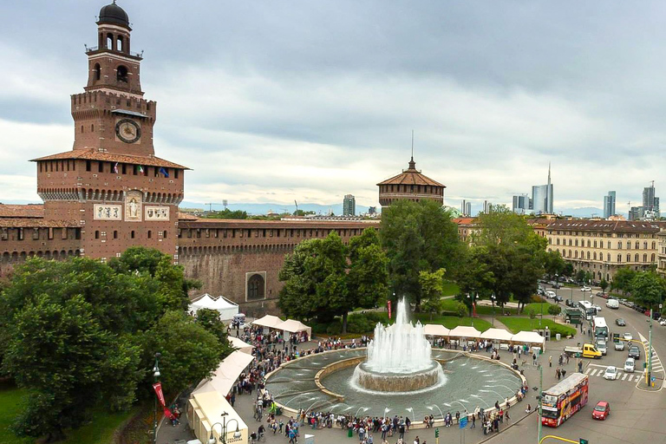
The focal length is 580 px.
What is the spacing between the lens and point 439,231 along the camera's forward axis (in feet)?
229

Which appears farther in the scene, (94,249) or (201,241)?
(201,241)

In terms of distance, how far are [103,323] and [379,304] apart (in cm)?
3643

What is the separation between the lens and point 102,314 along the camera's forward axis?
2972 centimetres

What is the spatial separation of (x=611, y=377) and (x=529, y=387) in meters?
7.29

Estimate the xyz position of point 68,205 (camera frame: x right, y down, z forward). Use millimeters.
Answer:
(-24859, -1587, 54531)

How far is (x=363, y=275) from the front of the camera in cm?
5697

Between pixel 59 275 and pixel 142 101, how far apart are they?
34.0 m

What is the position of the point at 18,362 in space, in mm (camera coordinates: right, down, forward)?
(-14174, 6354, 26203)

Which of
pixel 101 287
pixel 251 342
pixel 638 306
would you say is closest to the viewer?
pixel 101 287

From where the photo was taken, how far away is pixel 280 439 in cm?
3136

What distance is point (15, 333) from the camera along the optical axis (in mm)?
26281

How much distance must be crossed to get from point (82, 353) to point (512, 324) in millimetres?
46730

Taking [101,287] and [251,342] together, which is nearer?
[101,287]

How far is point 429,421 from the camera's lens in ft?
108

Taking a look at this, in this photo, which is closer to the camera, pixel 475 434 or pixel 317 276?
pixel 475 434

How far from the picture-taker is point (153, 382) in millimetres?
32062

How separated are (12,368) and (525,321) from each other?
51.3 meters

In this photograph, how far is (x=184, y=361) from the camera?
32719 millimetres

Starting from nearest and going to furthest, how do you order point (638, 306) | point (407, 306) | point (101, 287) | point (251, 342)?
point (101, 287) < point (251, 342) < point (407, 306) < point (638, 306)

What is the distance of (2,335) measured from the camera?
29.3 metres

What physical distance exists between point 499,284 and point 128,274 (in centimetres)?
4307

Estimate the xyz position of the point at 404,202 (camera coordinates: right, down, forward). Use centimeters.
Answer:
(903, -246, 7331)
